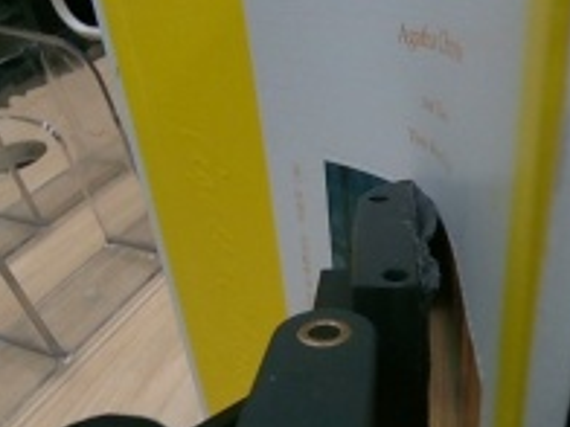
what is distance of the spot at pixel [332, 39] to the camera
In mm, please.

138

What's the z-distance of the spot at pixel [391, 399] from the camera (mm)?

84

Of the spot at pixel [170, 309] and the spot at pixel [405, 329], which lies nearer to the camera?

spot at pixel [405, 329]

